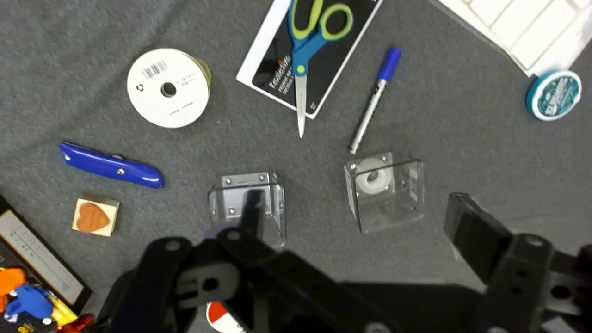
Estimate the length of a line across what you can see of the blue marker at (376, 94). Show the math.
Real size ≈ 16.0 cm
Edges: (352, 153), (396, 49)
Size in the image = √((396 − 352)² + (153 − 49)²) = 113 px
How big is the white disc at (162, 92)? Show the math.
Real size ≈ 10.0 cm
Edges: (141, 114), (194, 61)
Size in the image = √((194 − 141)² + (114 − 61)²) = 75 px
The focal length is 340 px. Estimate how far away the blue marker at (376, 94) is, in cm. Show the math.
Distance = focal length × real size / size in the image = 340 × 16.0 / 113 = 48.1 cm
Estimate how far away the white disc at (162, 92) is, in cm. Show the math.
Distance = focal length × real size / size in the image = 340 × 10.0 / 75 = 45.3 cm
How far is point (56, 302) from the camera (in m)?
0.48
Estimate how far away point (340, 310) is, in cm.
7.4
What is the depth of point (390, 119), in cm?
52.0
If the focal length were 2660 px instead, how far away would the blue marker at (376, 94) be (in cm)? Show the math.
Distance = focal length × real size / size in the image = 2660 × 16.0 / 113 = 376.6 cm
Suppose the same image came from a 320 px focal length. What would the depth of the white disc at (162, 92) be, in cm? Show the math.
Distance = focal length × real size / size in the image = 320 × 10.0 / 75 = 42.7 cm
